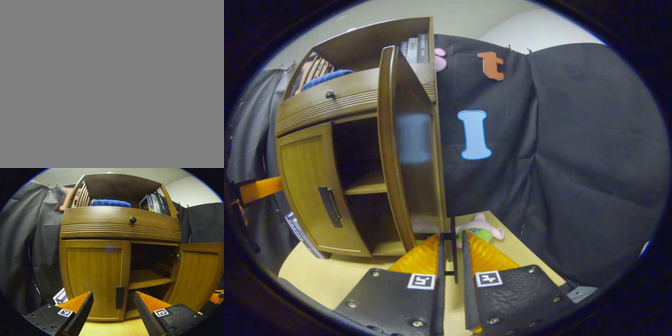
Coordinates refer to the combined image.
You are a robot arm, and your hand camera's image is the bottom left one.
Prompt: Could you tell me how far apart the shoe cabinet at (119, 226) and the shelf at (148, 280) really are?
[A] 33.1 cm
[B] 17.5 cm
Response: A

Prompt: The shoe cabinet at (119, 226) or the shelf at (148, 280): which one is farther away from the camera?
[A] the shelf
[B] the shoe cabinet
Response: A

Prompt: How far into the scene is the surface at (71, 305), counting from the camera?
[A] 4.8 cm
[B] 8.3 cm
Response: B

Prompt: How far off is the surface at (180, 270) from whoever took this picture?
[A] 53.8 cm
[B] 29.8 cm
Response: B

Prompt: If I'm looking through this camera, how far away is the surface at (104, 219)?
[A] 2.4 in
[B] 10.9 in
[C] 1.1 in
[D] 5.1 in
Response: B

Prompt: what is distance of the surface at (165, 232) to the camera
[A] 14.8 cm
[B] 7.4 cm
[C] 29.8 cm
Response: C

